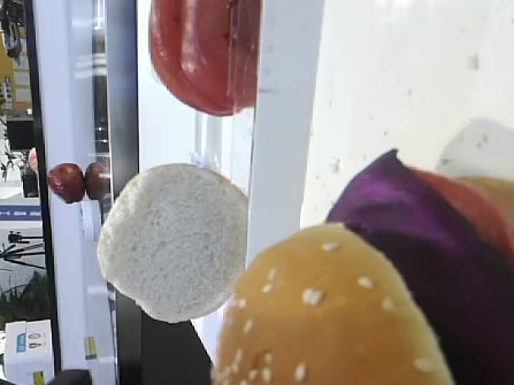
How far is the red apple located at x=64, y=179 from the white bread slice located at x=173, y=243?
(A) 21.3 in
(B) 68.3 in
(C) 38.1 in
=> C
